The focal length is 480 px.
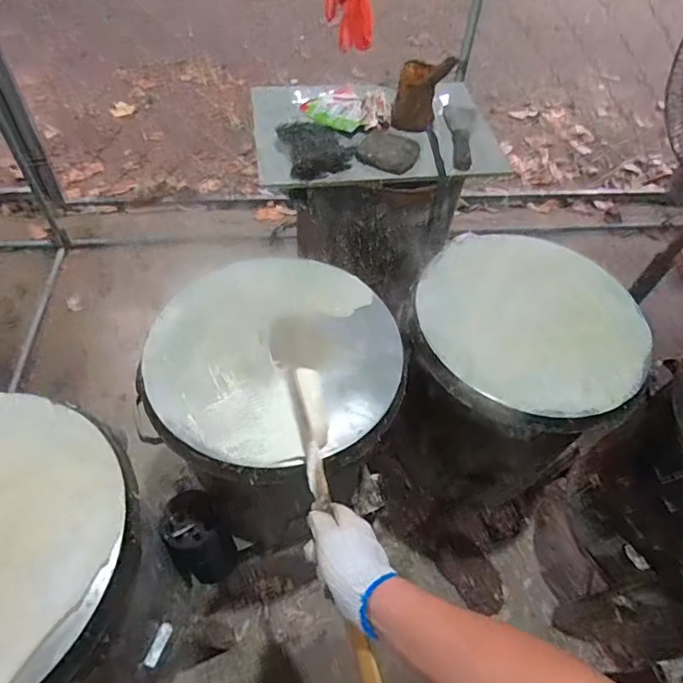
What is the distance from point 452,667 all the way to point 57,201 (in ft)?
8.094

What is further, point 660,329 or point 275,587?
point 660,329

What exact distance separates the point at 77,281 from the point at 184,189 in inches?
29.31

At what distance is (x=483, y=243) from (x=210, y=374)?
54.6 centimetres

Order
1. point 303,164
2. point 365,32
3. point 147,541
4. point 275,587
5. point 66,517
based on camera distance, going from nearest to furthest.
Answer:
1. point 66,517
2. point 147,541
3. point 303,164
4. point 275,587
5. point 365,32

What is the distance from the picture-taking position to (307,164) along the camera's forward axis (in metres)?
0.846

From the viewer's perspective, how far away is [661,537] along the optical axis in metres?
0.862

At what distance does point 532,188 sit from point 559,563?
1.910 meters

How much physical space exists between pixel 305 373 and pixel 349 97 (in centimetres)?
65.6

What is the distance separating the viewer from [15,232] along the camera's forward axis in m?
2.177

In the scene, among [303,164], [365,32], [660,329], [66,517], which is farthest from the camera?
[660,329]

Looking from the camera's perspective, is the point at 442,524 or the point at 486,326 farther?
the point at 442,524

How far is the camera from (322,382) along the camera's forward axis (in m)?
0.701

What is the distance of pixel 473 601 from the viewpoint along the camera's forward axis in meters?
1.317

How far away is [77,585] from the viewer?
550 millimetres

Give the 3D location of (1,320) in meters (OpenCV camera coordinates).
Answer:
(-1.248, -0.079, 1.774)

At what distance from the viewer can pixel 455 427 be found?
899 millimetres

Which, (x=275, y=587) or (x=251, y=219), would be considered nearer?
(x=275, y=587)

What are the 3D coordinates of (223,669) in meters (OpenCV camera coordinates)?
(-0.290, 0.809, 1.194)

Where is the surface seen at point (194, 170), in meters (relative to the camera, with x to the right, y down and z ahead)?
(-0.771, -0.897, 2.522)

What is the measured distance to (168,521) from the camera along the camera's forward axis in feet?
2.698

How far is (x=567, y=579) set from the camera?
4.464 ft

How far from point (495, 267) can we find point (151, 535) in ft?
2.379
